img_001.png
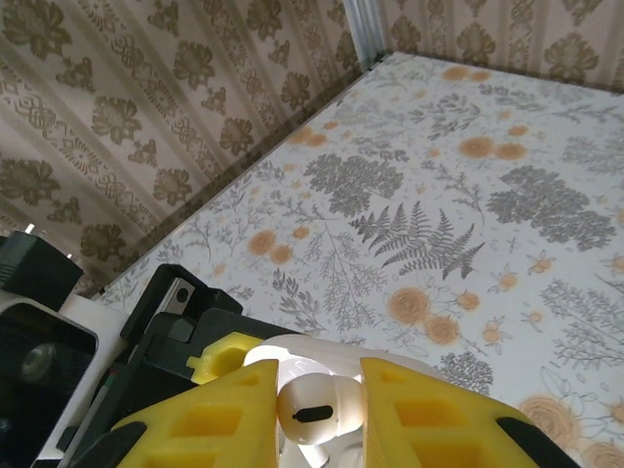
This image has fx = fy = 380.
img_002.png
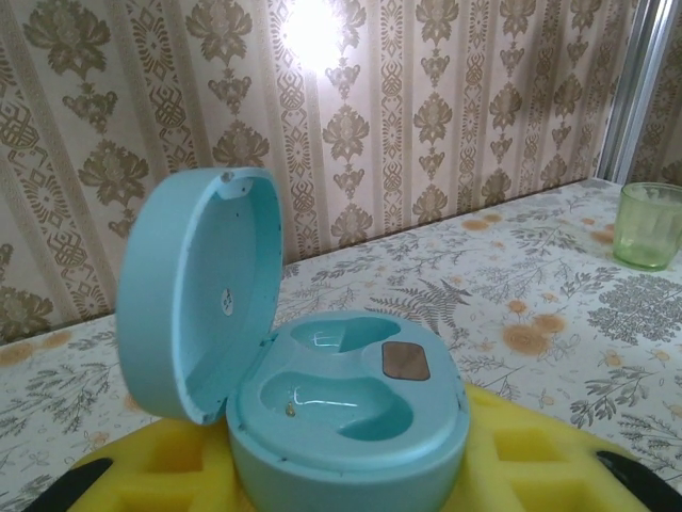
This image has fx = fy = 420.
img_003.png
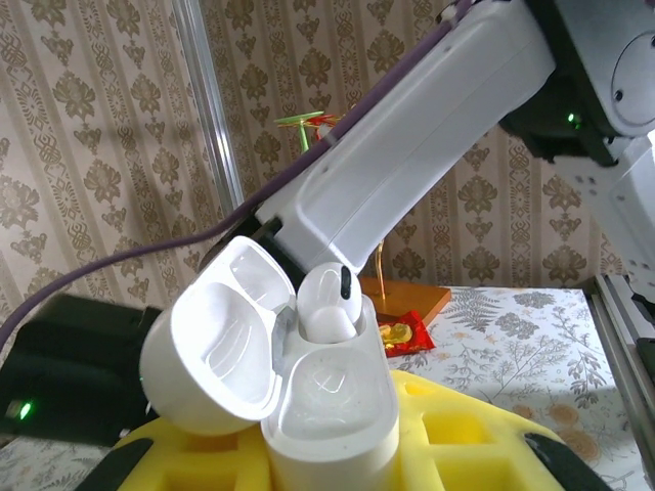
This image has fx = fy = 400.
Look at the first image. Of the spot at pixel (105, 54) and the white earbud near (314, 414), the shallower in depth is the white earbud near (314, 414).
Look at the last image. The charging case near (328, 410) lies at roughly 63 mm from the camera.
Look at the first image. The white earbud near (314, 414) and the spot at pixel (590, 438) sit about 301 mm from each other.
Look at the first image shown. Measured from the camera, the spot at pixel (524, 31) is 524 mm away.
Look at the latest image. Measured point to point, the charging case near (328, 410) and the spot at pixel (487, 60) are 212 mm apart.
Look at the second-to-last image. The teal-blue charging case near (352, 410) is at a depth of 68 mm.
